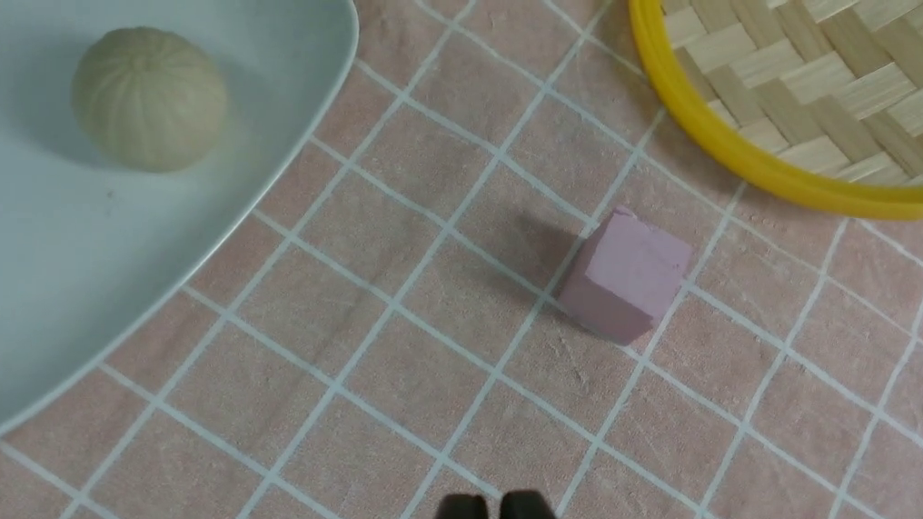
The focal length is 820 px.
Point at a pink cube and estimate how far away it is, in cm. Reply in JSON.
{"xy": [630, 264], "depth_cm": 30.5}
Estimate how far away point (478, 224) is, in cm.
33.6
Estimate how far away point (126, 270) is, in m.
0.30
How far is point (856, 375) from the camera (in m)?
0.35
